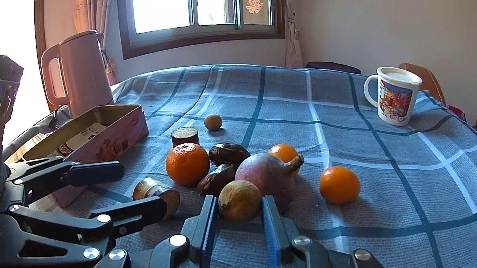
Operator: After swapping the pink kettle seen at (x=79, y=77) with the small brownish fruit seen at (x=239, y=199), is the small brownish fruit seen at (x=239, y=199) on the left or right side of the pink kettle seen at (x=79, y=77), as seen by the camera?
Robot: Left.
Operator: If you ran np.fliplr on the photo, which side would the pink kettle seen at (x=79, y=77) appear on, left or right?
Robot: Right.
